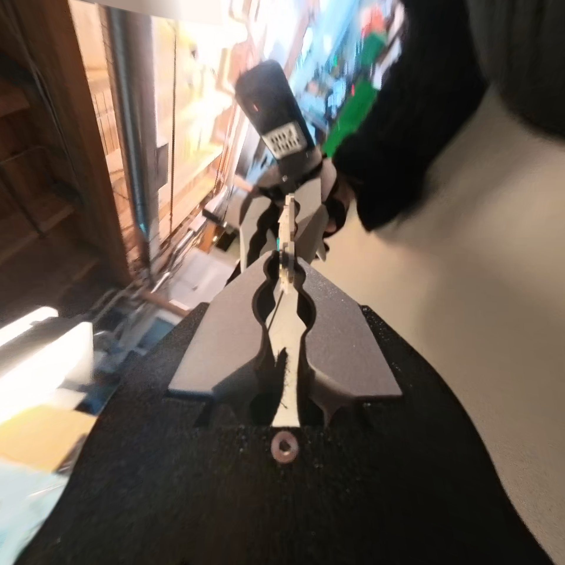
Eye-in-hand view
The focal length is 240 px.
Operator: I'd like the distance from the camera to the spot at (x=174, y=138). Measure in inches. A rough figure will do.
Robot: about 161 inches
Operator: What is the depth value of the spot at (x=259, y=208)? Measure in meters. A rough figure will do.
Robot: about 0.23 meters
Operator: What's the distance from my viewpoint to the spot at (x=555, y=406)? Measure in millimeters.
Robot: about 94 millimeters
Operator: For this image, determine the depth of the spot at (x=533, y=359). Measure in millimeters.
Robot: about 107 millimeters
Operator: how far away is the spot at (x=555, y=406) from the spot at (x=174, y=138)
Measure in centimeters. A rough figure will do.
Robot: about 511 centimeters
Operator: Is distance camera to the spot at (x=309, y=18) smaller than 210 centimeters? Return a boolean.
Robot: false
